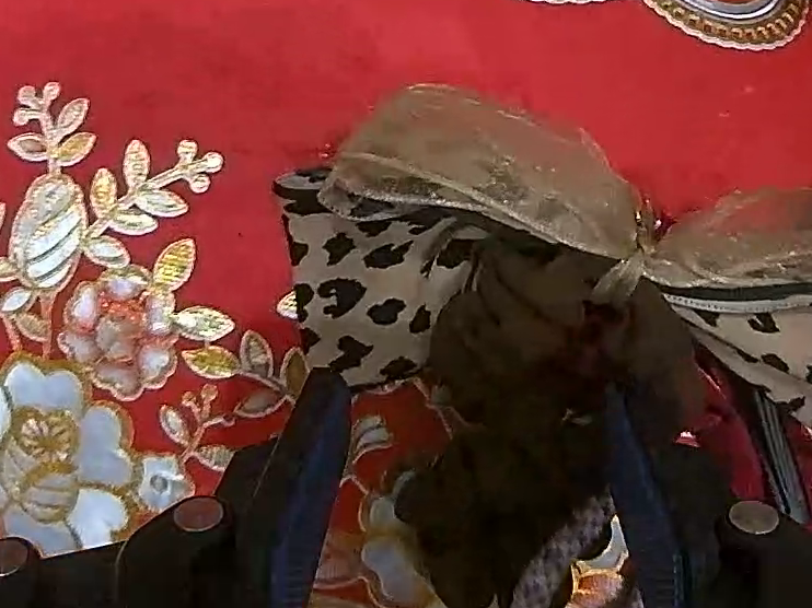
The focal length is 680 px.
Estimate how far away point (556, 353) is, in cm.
12.5
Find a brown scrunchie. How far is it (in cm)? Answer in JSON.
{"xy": [524, 357], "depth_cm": 12.7}
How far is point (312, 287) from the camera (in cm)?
14.0
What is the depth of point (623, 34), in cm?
16.2
